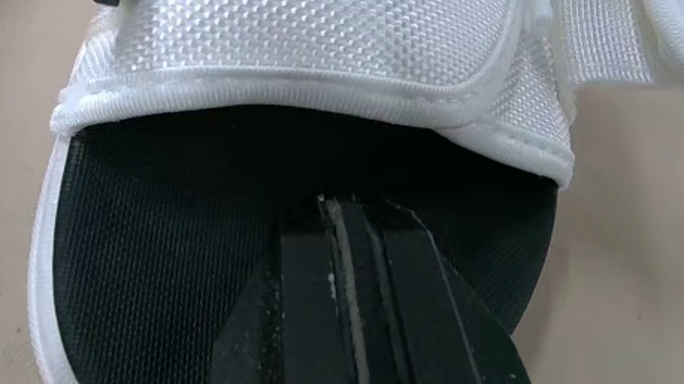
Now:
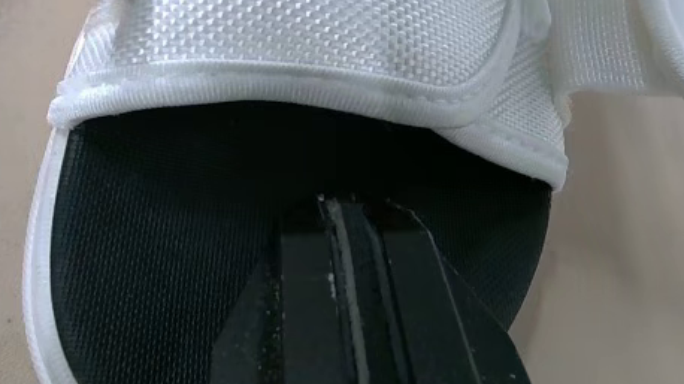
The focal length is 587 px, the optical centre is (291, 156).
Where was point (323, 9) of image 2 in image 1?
[318, 13]
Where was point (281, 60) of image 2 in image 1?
[278, 65]
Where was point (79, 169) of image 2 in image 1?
[83, 179]
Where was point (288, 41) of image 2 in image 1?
[285, 45]
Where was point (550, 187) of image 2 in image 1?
[556, 184]
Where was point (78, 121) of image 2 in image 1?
[79, 128]
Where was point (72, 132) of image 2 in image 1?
[73, 138]
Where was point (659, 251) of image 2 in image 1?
[672, 246]
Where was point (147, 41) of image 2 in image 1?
[145, 49]
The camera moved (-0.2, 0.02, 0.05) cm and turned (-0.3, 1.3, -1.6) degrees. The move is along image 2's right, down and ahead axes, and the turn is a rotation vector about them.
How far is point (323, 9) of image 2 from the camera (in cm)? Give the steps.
In image 1: (318, 13)
Lens distortion: small
With the camera's turn undone = (318, 13) rotated by (0.3, -1.3, 1.6) degrees = (309, 10)
Shift in x = 309 - 323 = -14 px
Pixels from centre = 309 - 291 = 18 px
Depth = (focal length * move right - pixels from centre * move ahead) / shift = (587 * (-0.2) - 18 * 0.05) / (-14) = (-117.4 - 0.9) / (-14) = -118.3 / (-14) = 8.4 cm
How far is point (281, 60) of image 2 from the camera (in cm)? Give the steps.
In image 1: (278, 65)
Lens distortion: small
With the camera's turn undone = (278, 65) rotated by (0.3, -1.3, 1.6) degrees = (267, 61)
Shift in x = 267 - 281 = -14 px
Pixels from centre = 267 - 291 = -24 px
Depth = (focal length * move right - pixels from centre * move ahead) / shift = (587 * (-0.2) - (-24) * 0.05) / (-14) = (-117.4 - (-1.2)) / (-14) = -116.2 / (-14) = 8.3 cm
